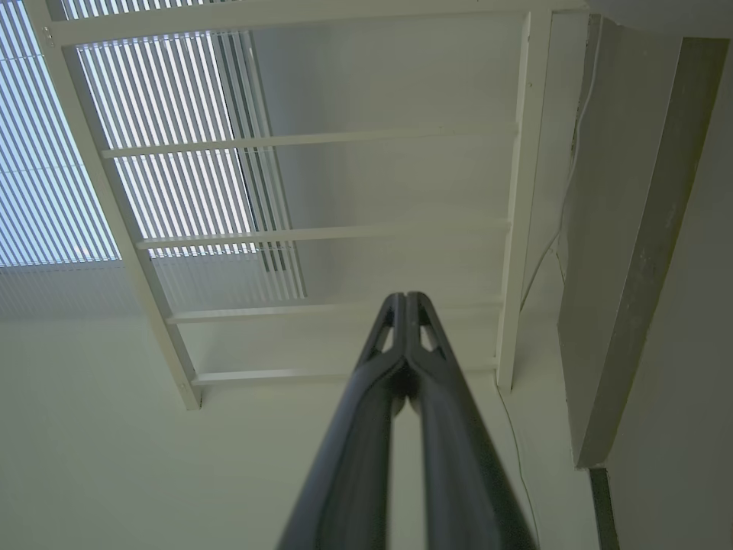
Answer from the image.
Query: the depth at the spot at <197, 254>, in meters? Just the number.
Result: 1.100
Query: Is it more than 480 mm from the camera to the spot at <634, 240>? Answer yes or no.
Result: yes
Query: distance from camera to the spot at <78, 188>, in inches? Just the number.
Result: 42.5
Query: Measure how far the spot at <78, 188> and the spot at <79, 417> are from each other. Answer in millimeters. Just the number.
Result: 657
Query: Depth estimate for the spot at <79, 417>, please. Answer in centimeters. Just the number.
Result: 109.7
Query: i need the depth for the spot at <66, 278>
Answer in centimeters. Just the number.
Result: 119.7
